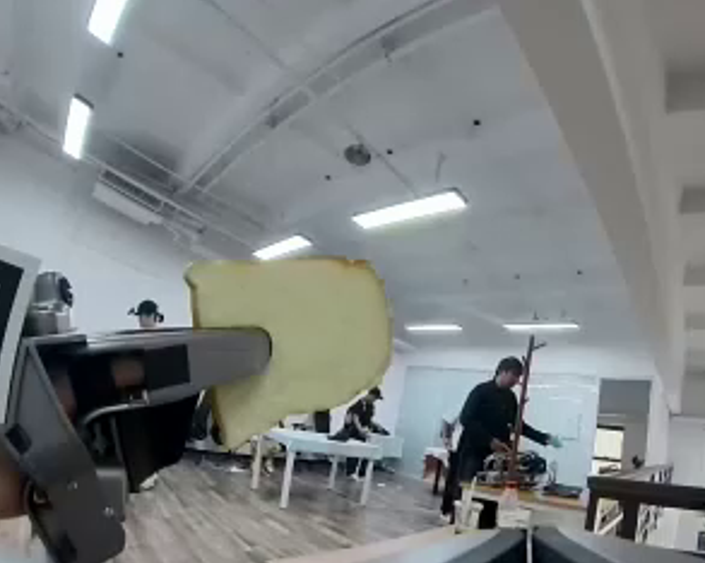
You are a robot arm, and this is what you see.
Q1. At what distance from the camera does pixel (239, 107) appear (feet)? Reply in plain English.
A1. The camera is separated from pixel (239, 107) by 12.2 ft.

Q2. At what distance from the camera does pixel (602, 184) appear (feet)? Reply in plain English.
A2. The camera is separated from pixel (602, 184) by 3.9 ft.

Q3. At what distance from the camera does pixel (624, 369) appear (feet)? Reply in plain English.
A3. The camera is separated from pixel (624, 369) by 15.7 ft.

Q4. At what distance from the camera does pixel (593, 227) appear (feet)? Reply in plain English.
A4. The camera is separated from pixel (593, 227) by 12.2 ft.

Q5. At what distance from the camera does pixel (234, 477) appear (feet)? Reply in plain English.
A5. The camera is separated from pixel (234, 477) by 15.3 ft.

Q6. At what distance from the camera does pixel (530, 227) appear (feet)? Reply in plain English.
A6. The camera is separated from pixel (530, 227) by 14.0 ft.

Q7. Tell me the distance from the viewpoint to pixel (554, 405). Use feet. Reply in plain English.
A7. The estimated depth of pixel (554, 405) from the camera is 17.7 ft.

